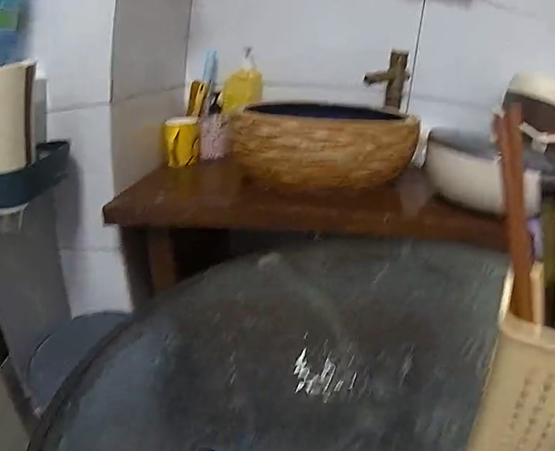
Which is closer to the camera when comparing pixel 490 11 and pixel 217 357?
pixel 217 357

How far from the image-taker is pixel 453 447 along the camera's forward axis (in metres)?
0.28

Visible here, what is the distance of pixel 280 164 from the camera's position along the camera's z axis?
78.9 cm

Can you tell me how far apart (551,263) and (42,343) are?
3.156 feet

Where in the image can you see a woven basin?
[324,151]

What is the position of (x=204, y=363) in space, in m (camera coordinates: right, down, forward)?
(-0.070, 0.120, 0.386)

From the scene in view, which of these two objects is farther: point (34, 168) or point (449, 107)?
point (449, 107)

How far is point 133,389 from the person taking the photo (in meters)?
0.35

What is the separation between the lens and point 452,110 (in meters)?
1.10

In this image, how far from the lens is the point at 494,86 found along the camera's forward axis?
106.2 centimetres

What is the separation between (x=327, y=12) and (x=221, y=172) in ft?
1.64

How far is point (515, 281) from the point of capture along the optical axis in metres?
0.20

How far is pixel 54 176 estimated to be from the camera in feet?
2.45

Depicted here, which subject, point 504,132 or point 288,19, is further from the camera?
point 288,19

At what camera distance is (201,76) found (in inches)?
45.76

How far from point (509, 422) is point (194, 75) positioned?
117.3 centimetres

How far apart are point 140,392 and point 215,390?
0.222 ft

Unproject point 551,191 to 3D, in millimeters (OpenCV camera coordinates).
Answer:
(84, -14, 120)
